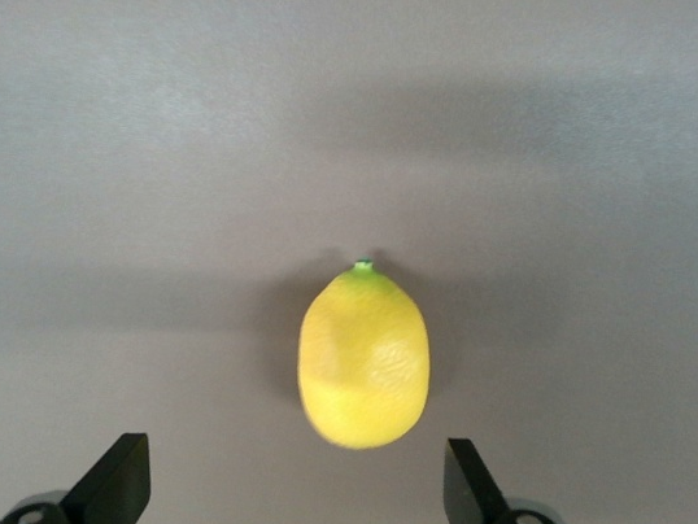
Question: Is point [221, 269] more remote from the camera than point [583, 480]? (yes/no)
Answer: No.

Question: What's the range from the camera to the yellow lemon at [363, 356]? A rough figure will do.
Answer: 22 cm from the camera.

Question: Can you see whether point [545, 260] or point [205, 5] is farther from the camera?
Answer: Probably point [545, 260].

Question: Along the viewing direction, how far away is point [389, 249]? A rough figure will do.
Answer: The camera is 26 cm from point [389, 249].

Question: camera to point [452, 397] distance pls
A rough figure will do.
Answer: Roughly 28 cm.

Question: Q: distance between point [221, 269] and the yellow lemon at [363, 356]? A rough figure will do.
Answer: Approximately 9 cm.

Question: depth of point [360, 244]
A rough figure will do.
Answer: Its depth is about 26 cm.

